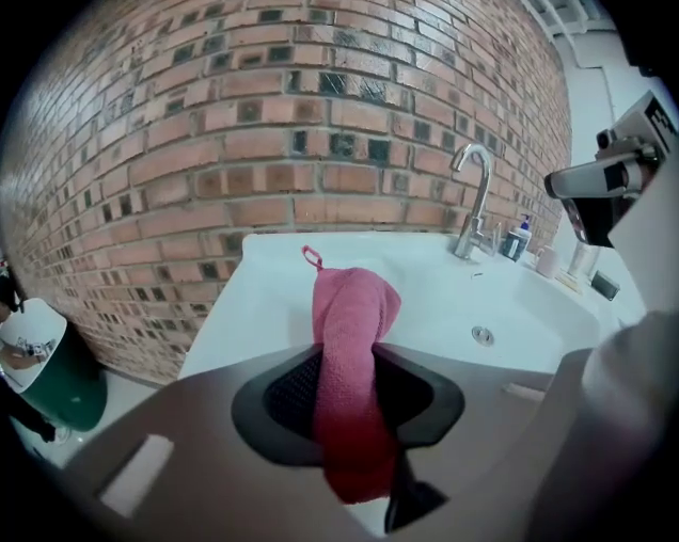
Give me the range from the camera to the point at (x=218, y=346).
roughly 13.8 cm

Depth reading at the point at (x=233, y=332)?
roughly 16.0 cm

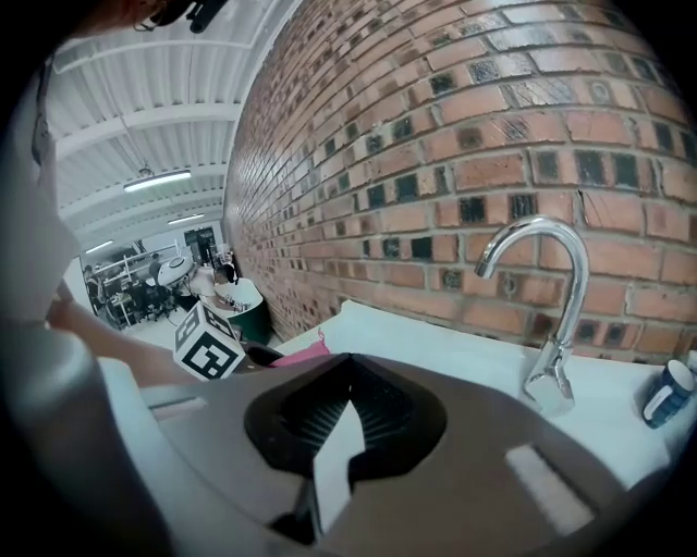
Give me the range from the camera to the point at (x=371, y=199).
roughly 36.1 cm

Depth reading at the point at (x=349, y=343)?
roughly 45.6 cm

